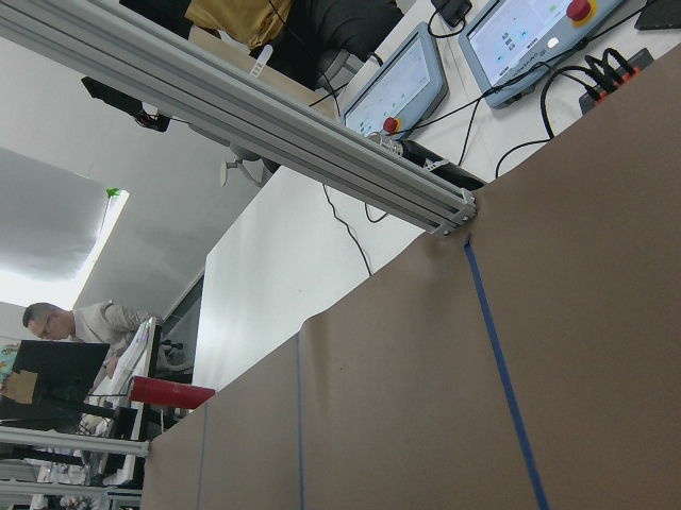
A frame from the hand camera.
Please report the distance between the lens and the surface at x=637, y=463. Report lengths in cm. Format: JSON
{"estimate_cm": 38.5}

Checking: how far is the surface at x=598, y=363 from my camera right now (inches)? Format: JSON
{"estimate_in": 17.1}

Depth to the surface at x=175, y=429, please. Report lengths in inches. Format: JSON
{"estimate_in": 49.6}

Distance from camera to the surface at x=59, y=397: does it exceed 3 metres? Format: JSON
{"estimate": false}

